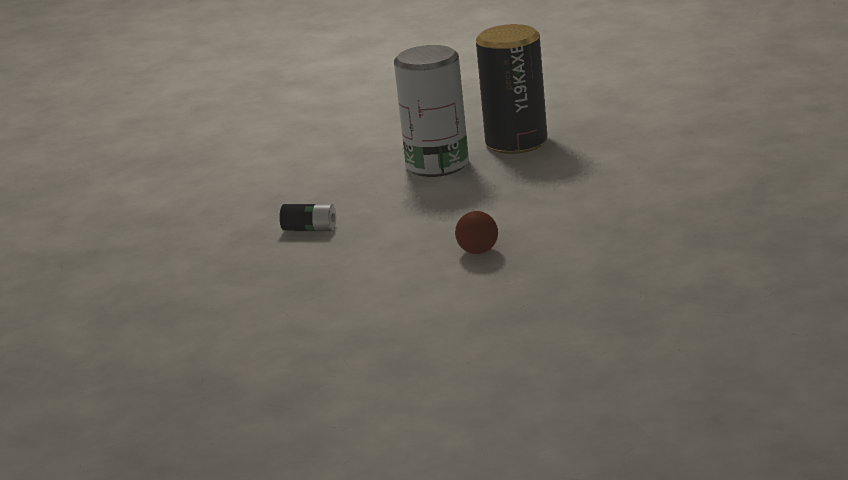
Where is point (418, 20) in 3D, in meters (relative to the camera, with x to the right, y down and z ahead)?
(-0.007, -0.283, 2.299)

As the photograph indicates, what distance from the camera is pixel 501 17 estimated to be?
2275mm

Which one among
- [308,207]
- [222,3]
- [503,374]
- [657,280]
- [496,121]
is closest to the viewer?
[503,374]

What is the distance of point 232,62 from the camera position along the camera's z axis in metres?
2.220

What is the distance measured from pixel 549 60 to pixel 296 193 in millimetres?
434

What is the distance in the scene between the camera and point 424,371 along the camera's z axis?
1.454 metres

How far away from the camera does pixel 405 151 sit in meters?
1.829

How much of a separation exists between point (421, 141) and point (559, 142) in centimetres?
16.0

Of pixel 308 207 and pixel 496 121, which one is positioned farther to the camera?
pixel 496 121

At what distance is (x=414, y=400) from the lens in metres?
1.413

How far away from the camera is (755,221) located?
1649 millimetres

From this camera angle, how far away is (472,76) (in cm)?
208.5

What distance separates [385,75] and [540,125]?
32.4 cm

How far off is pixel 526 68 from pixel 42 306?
543 millimetres

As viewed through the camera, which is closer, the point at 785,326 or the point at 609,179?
the point at 785,326

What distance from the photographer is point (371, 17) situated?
7.645 feet

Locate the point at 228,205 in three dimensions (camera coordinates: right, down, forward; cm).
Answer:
(-19.8, -3.5, 180.9)
